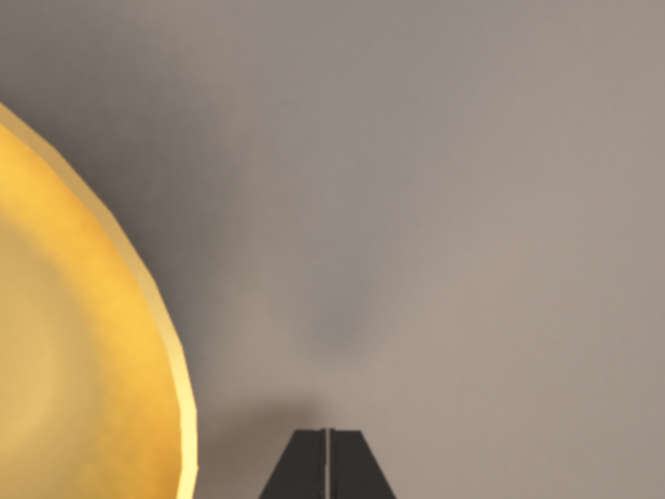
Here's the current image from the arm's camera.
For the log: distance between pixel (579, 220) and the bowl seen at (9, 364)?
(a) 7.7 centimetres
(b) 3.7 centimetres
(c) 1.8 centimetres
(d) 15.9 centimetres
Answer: (d)
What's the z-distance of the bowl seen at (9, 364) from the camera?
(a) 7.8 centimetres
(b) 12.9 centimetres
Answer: (b)
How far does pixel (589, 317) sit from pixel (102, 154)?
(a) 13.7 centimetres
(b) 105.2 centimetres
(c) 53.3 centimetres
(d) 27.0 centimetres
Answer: (a)
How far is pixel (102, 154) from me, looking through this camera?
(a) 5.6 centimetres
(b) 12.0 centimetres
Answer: (b)
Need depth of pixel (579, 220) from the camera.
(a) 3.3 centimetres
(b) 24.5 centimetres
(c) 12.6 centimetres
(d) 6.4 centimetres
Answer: (c)
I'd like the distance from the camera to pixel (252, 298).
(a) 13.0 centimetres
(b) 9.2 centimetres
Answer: (a)
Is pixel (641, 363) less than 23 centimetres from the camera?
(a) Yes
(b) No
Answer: (a)
